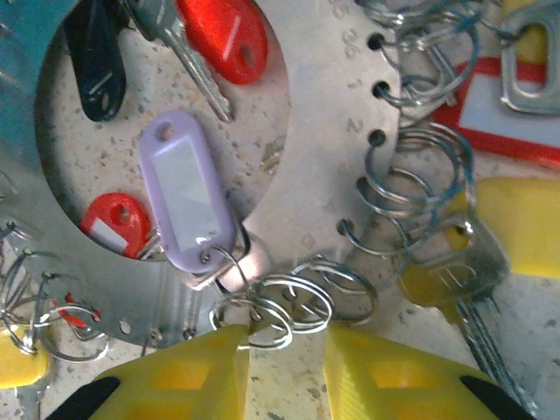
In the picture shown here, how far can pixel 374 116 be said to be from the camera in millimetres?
84

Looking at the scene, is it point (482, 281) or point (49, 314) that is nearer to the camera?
point (482, 281)

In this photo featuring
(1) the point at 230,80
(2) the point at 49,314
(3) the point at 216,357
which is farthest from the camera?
(2) the point at 49,314

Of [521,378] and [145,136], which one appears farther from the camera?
[145,136]

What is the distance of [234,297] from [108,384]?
40 mm

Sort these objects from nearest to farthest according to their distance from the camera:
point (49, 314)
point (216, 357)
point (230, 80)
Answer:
point (216, 357), point (230, 80), point (49, 314)

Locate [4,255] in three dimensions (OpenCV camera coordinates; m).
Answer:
(-0.103, 0.015, 0.127)

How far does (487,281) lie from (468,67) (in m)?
0.050

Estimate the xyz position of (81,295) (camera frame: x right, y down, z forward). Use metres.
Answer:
(-0.067, 0.027, 0.114)

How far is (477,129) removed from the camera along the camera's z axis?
0.259 feet

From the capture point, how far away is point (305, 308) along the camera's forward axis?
0.305 feet

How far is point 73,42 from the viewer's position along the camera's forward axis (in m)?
0.110

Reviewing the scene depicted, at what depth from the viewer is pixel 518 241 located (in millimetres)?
77

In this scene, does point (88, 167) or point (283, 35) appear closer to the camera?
point (283, 35)

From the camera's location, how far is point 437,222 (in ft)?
0.272

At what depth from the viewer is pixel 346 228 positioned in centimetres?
8.8

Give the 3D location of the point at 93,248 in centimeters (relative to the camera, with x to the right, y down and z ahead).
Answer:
(-6.2, 1.1, 11.1)

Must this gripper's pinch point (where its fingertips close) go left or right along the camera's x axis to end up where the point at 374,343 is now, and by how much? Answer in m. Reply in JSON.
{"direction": "right", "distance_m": 0.020}

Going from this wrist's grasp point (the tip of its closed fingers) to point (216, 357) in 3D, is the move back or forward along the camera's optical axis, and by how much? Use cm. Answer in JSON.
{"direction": "back", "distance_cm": 2.1}

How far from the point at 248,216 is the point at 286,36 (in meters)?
0.049

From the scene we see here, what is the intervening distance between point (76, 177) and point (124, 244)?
0.031m

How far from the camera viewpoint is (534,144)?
7.6 centimetres

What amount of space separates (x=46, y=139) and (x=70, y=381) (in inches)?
3.36

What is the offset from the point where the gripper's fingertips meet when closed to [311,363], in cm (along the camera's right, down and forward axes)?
(0.7, 0.7, 0.2)

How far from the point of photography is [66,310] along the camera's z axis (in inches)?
4.52

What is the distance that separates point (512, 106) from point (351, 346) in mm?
65

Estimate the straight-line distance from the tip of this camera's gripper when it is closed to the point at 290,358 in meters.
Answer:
0.007
